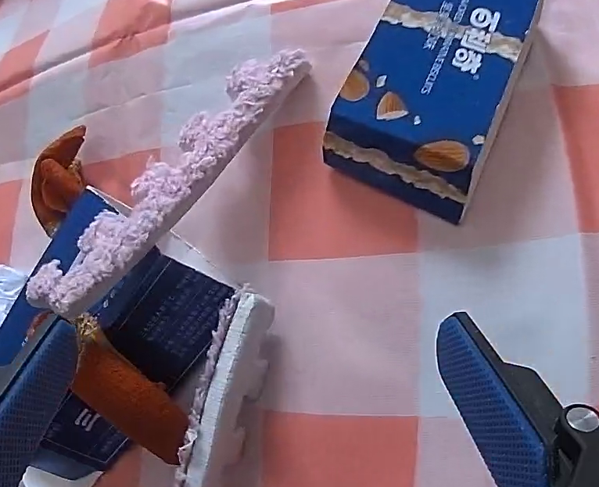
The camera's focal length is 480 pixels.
Give the depth of the point at (345, 376) relative to the camera. (Unit: cm)

16.3 cm

Give the depth of the point at (248, 267) relative to the camera. (Unit: cm)

18.5 cm

Give the depth of the almond biscuit box @ (440, 88) relative to the camera. (Unit: cm)

15.1 cm

Give the depth of the point at (313, 197) relative to the camera. (Unit: cm)

18.2 cm

Give the depth of the point at (221, 274) relative to the camera. (Unit: cm)

18.9 cm

Give the depth of the point at (28, 124) relative to the camera. (Unit: cm)

25.9 cm

